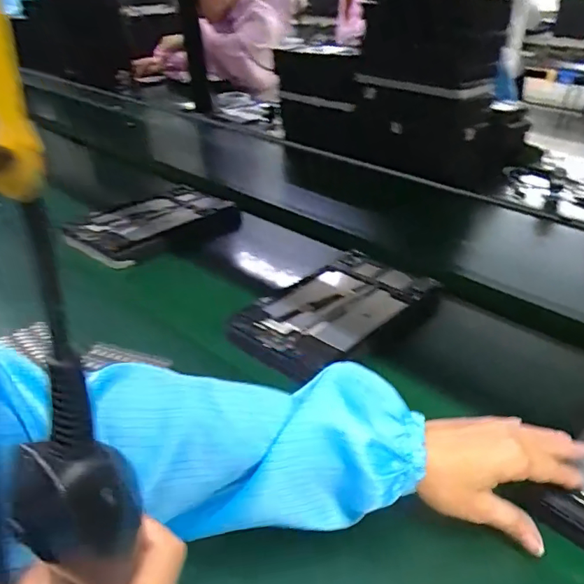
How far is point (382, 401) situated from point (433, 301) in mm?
298

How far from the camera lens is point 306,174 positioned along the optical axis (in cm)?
125.4

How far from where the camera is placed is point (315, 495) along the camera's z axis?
1.046ft

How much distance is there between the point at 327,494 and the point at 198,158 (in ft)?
3.620

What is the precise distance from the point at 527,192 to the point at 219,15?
1604mm

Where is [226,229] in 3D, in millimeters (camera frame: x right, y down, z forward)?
(-104, -101, 863)

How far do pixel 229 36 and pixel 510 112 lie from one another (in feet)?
3.851

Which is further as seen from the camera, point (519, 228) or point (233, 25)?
point (233, 25)

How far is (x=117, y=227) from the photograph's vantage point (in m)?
0.823

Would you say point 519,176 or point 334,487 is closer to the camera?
point 334,487

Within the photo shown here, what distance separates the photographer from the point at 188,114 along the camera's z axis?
5.099ft

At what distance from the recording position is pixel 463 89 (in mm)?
961

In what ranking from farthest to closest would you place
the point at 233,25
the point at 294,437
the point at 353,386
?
the point at 233,25 → the point at 353,386 → the point at 294,437

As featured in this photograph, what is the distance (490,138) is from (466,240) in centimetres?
29.2

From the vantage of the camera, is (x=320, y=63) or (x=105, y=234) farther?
(x=320, y=63)

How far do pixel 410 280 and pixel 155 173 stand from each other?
0.684 meters

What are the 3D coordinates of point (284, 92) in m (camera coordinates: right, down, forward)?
(-0.011, -0.470, 1.259)

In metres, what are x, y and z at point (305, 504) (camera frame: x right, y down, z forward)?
(0.009, 0.142, 0.320)

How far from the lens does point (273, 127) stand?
1.454m

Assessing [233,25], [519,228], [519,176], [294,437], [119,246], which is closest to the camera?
[294,437]

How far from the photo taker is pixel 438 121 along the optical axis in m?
1.074

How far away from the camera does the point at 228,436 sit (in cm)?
30.8

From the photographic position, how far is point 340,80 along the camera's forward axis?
1125mm
